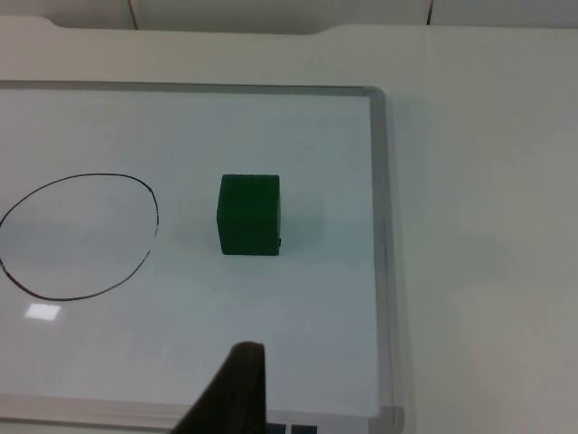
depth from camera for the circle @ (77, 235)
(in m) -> about 0.492 m
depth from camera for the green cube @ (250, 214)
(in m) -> about 0.429 m
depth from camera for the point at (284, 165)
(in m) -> about 0.539 m
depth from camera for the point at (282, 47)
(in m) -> about 0.681 m
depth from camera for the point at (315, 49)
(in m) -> about 0.675 m
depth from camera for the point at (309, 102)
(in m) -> about 0.601 m
